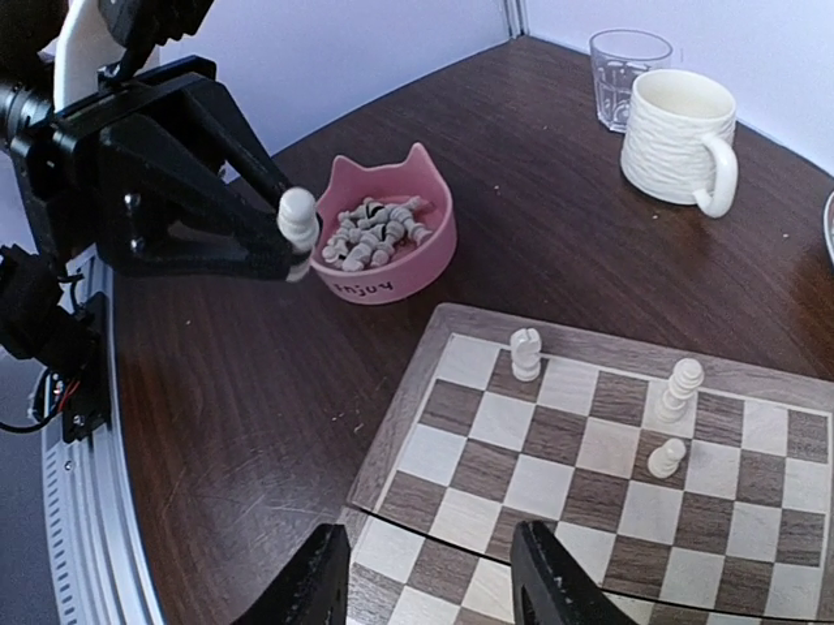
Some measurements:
Q1. How far is the pawn near 665,461 from where the picture was taken?
A1. 18.6 cm

Q2. How far is the cream mug from where the picture was taken?
A2. 29.3 cm

Q3. How far is the board near 478,449 from where the picture was taken?
A3. 23.1 cm

Q4. If I wanted my jaws lined up with the board near 478,449, how far would I slide sideways?
A4. right 2.8 cm

